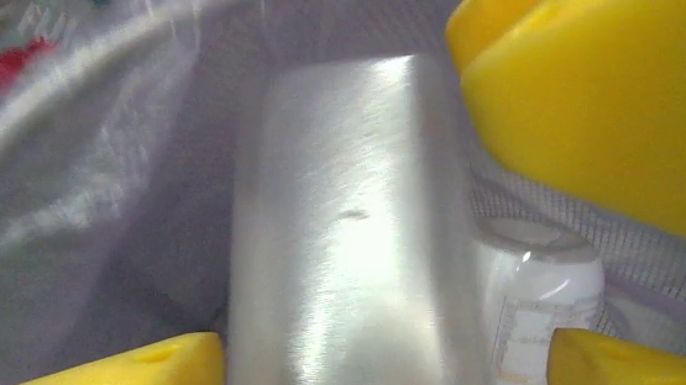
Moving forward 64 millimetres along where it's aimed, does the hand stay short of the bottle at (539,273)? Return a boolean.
True

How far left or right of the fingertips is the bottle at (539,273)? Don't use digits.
Right sixty-seven millimetres

